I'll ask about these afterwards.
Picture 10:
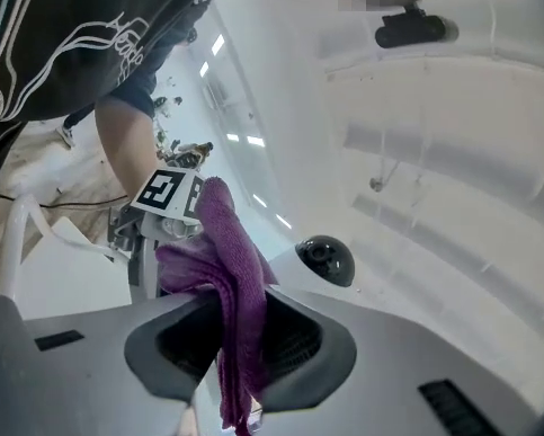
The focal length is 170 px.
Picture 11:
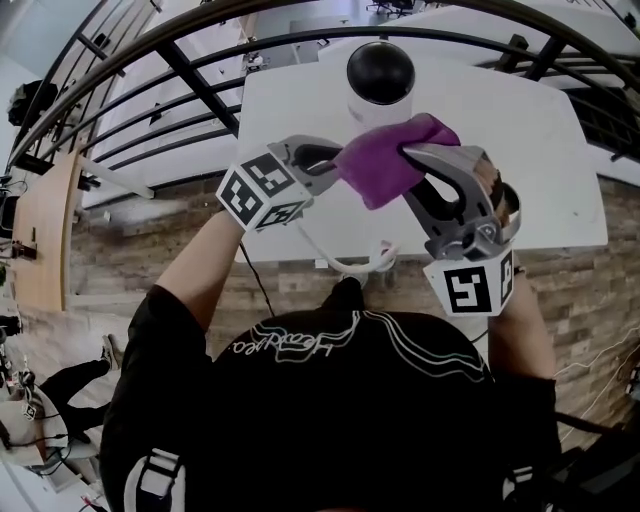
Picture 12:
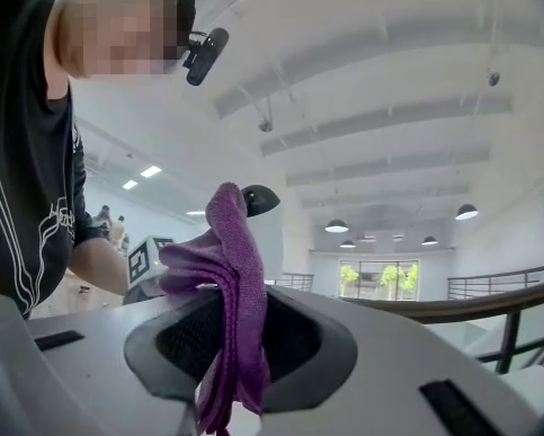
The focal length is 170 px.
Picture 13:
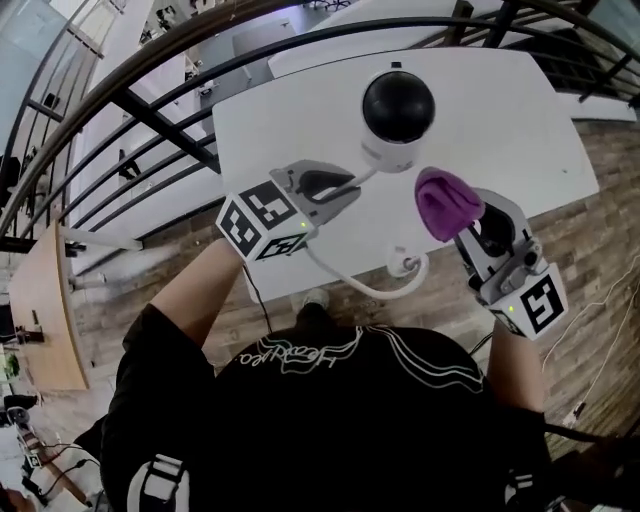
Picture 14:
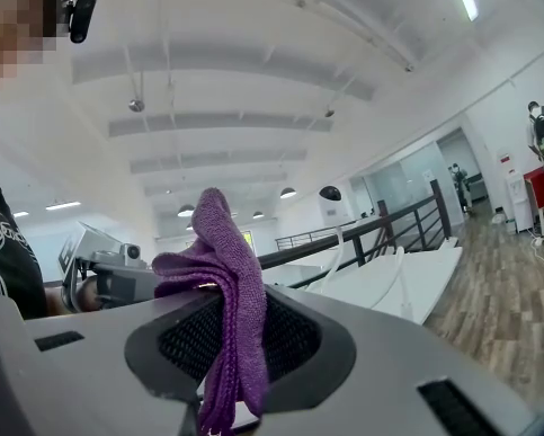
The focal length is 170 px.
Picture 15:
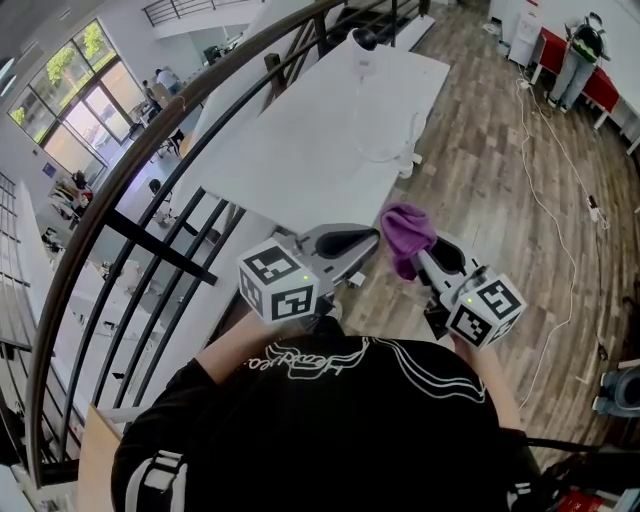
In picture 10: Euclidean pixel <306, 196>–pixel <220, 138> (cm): 536
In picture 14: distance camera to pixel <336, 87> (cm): 312
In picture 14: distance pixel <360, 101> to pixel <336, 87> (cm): 108
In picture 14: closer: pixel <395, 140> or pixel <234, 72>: pixel <234, 72>
